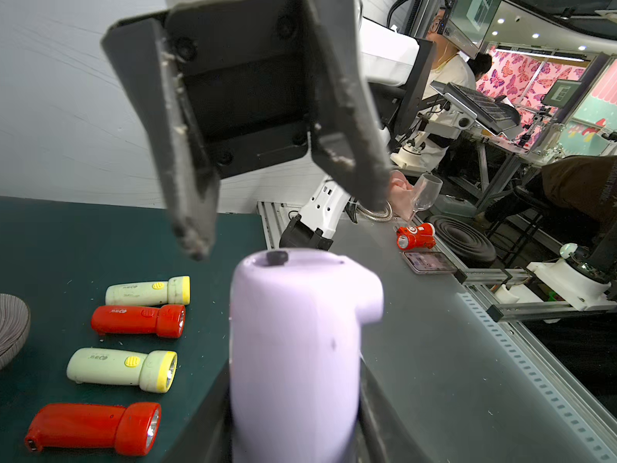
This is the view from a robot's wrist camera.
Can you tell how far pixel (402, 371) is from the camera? Pixel (402, 371) has a depth from the camera of 46 centimeters.
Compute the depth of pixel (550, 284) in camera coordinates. Pixel (550, 284) sits 77 centimeters from the camera.
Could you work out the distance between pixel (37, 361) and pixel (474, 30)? Pixel (37, 361) and pixel (474, 30) are 97 centimeters apart.
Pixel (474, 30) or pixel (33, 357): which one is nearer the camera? Of pixel (474, 30) and pixel (33, 357), the shallower in depth is pixel (33, 357).
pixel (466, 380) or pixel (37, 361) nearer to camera From the camera's viewpoint, the closer of pixel (466, 380) and pixel (37, 361) is pixel (37, 361).
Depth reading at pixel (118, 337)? Pixel (118, 337) lies at roughly 37 centimeters from the camera.
